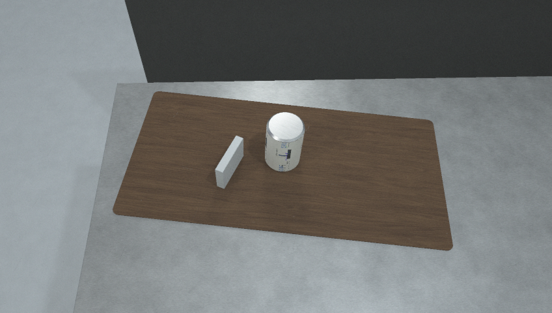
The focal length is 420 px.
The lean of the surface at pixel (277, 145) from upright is 0°.
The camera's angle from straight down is 35°.
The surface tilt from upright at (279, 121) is 90°.
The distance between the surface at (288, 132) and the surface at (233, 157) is 12.1 centimeters.
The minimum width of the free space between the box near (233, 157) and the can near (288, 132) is 4.5 centimeters.
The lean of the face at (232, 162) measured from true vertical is 1°.
